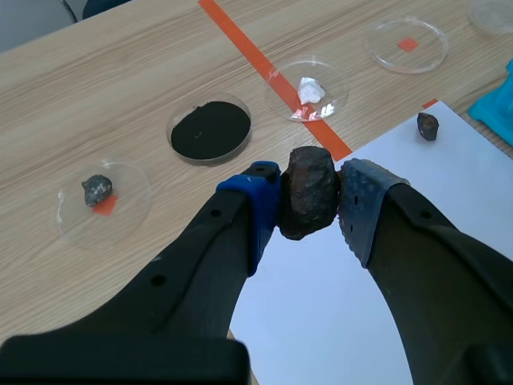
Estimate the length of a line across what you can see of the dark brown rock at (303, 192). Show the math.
Physical span ~ 2.3 cm
Endpoints: (281, 191), (338, 195)
Span in the image = sqrt((338 - 281)**2 + (195 - 191)**2) = 57 px
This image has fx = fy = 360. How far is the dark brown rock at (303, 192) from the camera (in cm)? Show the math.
Distance from the camera = focal length * physical span / span in the image = 360 * 2.3 / 57 = 14.5 cm
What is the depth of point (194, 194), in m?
0.34
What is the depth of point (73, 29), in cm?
48.0
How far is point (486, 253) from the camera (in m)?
0.08
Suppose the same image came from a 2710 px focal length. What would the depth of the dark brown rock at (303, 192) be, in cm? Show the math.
Distance from the camera = focal length * physical span / span in the image = 2710 * 2.3 / 57 = 109.4 cm
